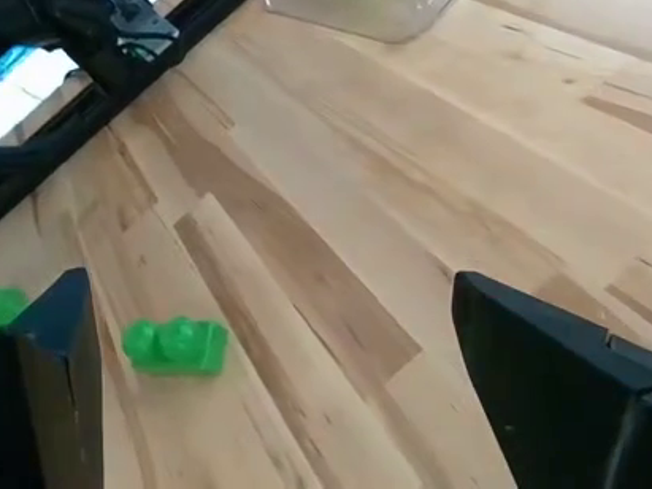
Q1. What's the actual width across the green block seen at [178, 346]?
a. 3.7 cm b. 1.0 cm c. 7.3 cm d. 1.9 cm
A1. a

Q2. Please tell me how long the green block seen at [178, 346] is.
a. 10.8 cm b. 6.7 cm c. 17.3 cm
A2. b

